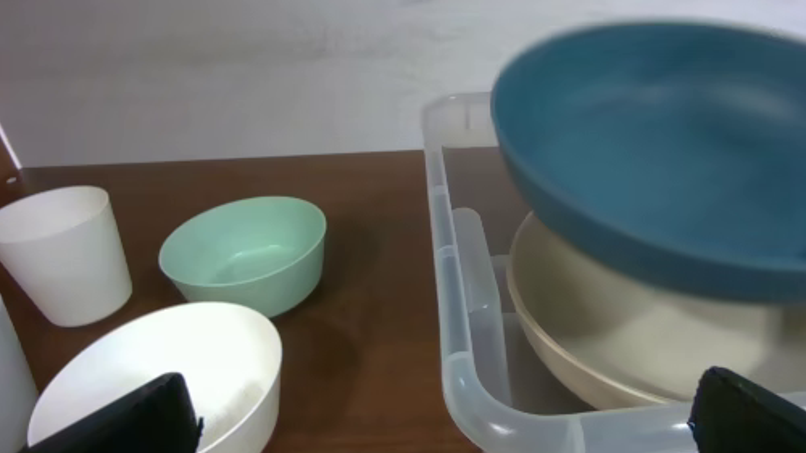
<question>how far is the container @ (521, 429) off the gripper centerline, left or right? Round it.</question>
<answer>I'd say 2cm right.</answer>
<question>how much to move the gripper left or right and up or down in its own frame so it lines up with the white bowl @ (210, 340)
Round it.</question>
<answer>To center the white bowl @ (210, 340) on the tool axis, the gripper moves 15cm left and 14cm down.</answer>
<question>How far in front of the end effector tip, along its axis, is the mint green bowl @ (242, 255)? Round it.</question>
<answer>30cm forward.</answer>
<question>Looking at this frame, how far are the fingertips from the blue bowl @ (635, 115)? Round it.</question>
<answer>My estimate: 23cm.</answer>
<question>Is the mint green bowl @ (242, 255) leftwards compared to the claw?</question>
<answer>Yes</answer>
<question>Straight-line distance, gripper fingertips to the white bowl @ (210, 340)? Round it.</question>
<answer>Looks like 27cm.</answer>
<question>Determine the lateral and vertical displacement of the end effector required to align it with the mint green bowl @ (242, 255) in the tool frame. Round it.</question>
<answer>It's 17cm left and 15cm down in the gripper's frame.</answer>
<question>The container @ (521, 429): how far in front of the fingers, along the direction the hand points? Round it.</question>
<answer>3cm along the approach axis.</answer>
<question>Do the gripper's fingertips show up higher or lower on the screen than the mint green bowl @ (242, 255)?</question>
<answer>The gripper's fingertips are lower in the 2D image.</answer>
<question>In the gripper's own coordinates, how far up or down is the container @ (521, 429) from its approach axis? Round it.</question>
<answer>4cm down in the tool frame.</answer>
